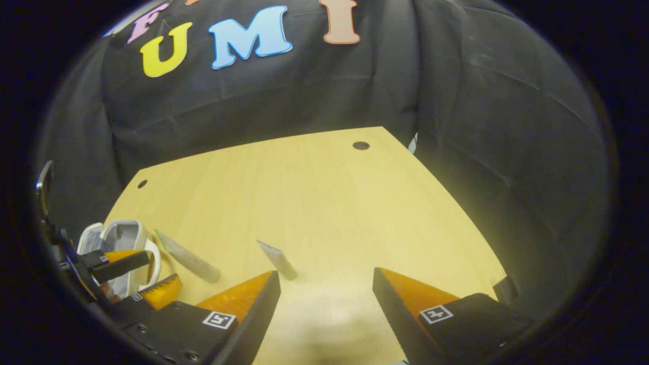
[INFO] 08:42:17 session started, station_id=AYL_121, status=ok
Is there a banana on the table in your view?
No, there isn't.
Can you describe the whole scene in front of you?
A light wood table with dark round holes near its far edge stands in front of black fabric, which has large colourful letters on it. Two slim tube-like items lie on the table, with a whitish container at the left. My gripper's dark fingers, with orange parts and square black-and-white markers, show at the bottom.
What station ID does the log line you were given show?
AYL_121
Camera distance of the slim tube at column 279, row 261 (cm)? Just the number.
21.8
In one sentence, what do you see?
Two dark gripper fingers with orange parts reach over a light wooden table holding two tube-like items and a whitish container, with black cloth behind.
